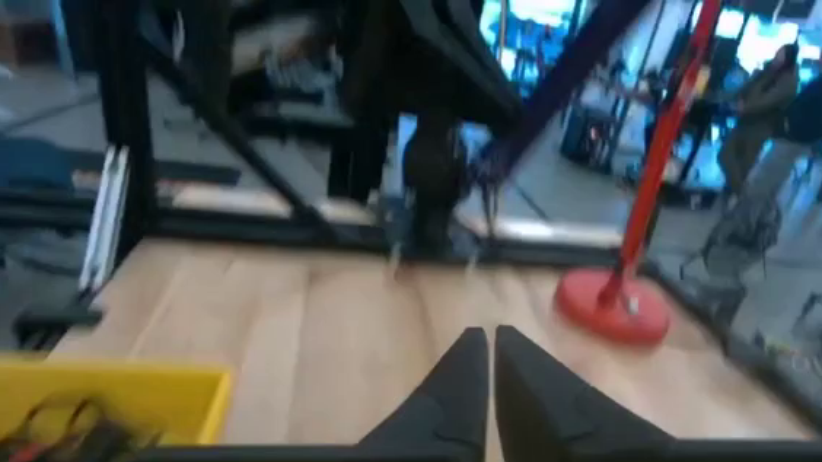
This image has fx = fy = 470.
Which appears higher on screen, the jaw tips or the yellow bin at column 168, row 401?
The jaw tips.
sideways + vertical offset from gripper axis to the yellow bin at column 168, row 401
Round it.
Left by 19 centimeters, down by 14 centimeters.
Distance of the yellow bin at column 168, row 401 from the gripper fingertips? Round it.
Roughly 29 centimeters.
